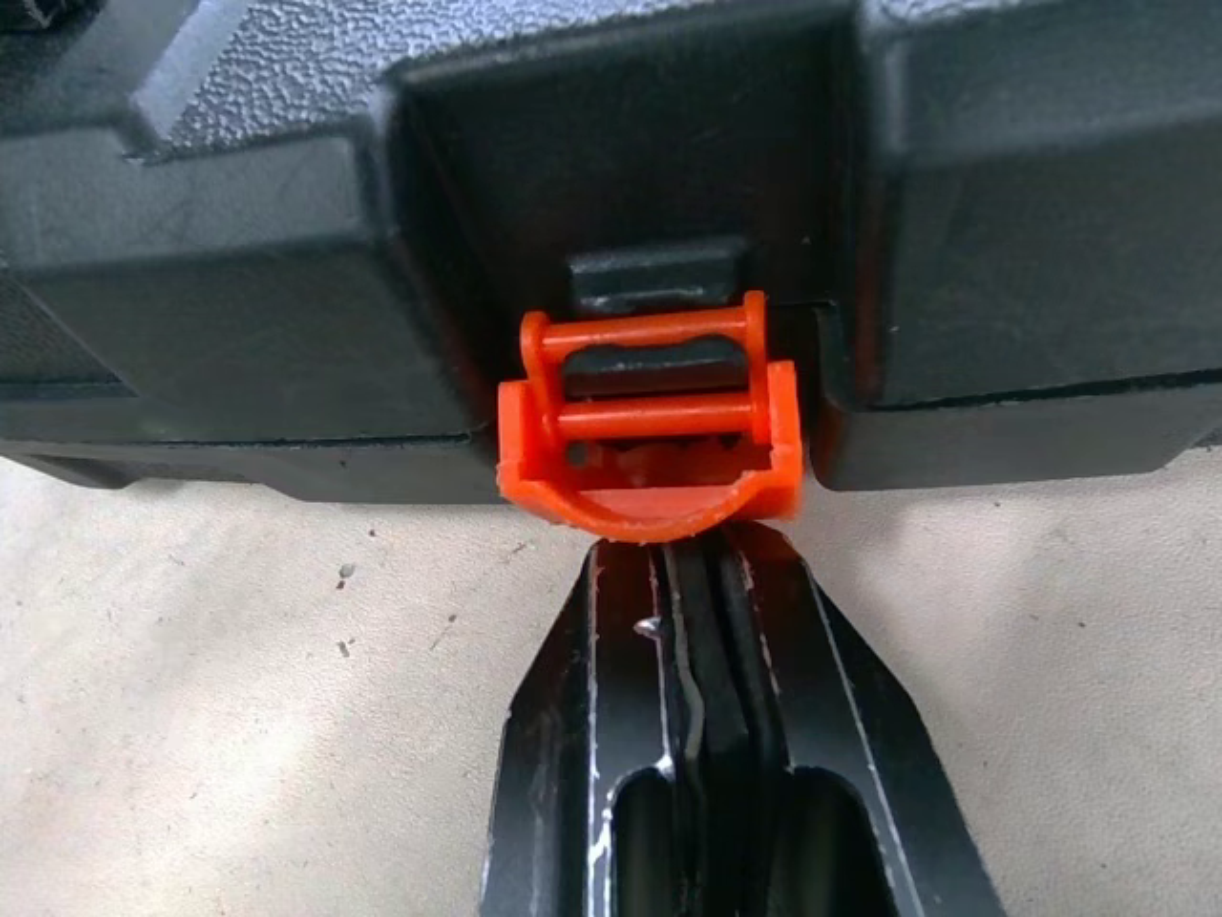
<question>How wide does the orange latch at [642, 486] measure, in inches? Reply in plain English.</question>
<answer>The width across the orange latch at [642, 486] works out to 1.0in.</answer>
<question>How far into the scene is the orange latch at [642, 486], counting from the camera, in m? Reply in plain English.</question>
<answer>From the lens, the orange latch at [642, 486] is about 0.077m away.</answer>
